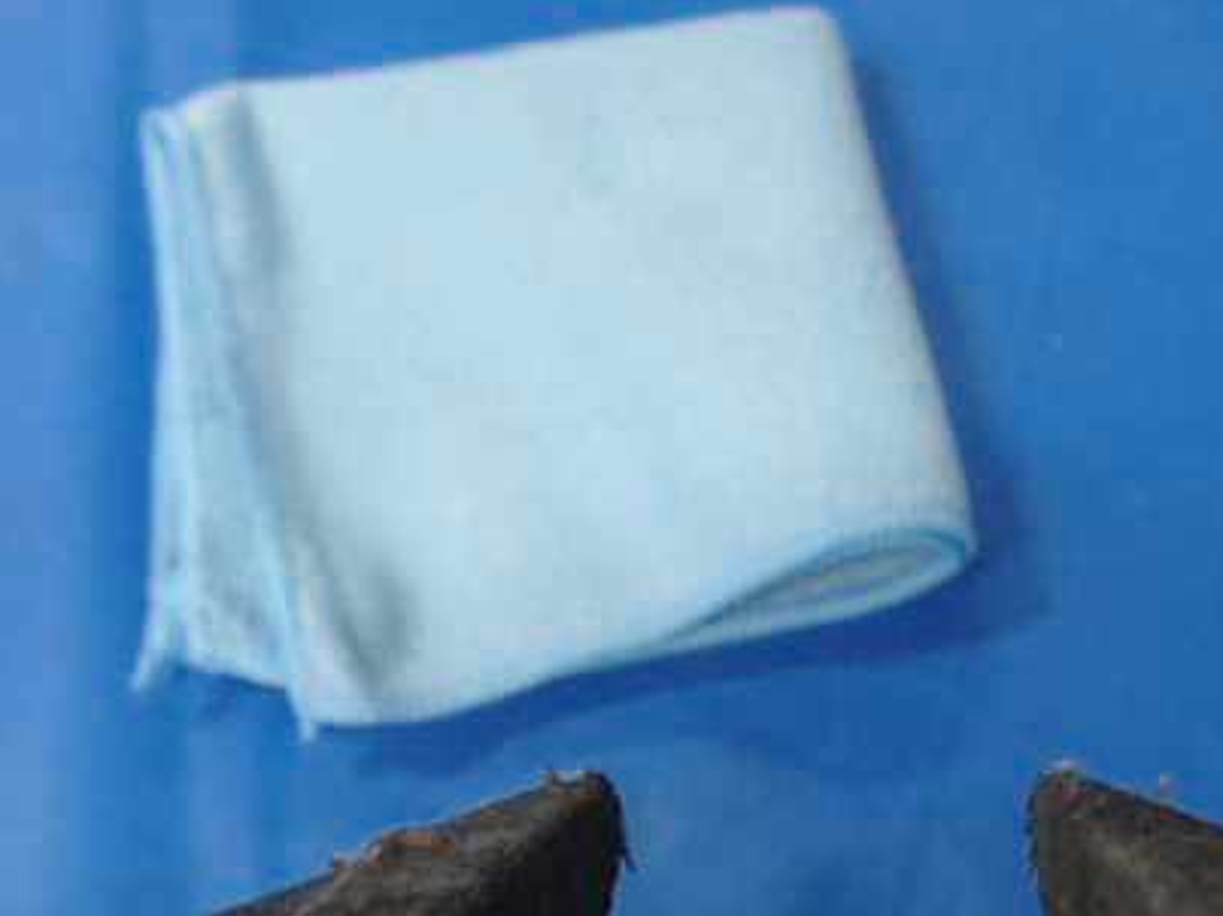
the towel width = 14.8 cm
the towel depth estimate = 37.6 cm
